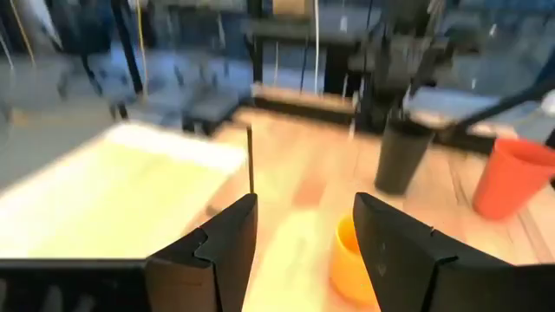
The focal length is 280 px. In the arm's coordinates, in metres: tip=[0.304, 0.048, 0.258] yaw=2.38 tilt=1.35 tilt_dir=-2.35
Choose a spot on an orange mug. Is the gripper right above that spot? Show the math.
Orange mug: at (352, 259)
Where the gripper would land: below the image
Error right in the image ≈ 0.082 m
Error up in the image ≈ 0.121 m
Image right, in the arm's axes = (cos(yaw), sin(yaw)) = (cos(2.38), sin(2.38)) = (-0.724, 0.690)
Image up, in the arm's axes = (-sin(yaw), cos(yaw)) = (-0.690, -0.724)
Move = error right × image right + error up × image up = 0.082 × (-0.724, 0.690) + 0.121 × (-0.690, -0.724) = (-0.143, -0.031) m
New position = tip + move = (0.304, 0.048) + (-0.143, -0.031) = (0.161, 0.017) m
Distance to move = √((-0.143)² + (-0.031)²) = 0.146 m
Lined up (within 0.02 m)? 0.146 ≥ 0.02, so no
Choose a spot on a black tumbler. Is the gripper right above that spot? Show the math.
Black tumbler: at (401, 156)
Where the gripper would land: below the image
Error right in the image ≈ 0.202 m
Error up in the image ≈ 0.314 m
Image right, in the arm's axes = (cos(yaw), sin(yaw)) = (cos(2.38), sin(2.38)) = (-0.724, 0.690)
Image up, in the arm's axes = (-sin(yaw), cos(yaw)) = (-0.690, -0.724)
Move = error right × image right + error up × image up = 0.202 × (-0.724, 0.690) + 0.314 × (-0.690, -0.724) = (-0.363, -0.088) m
New position = tip + move = (0.304, 0.048) + (-0.363, -0.088) = (-0.059, -0.040) m
Distance to move = √((-0.363)² + (-0.088)²) = 0.374 m
Lined up (within 0.02 m)? 0.374 ≥ 0.02, so no
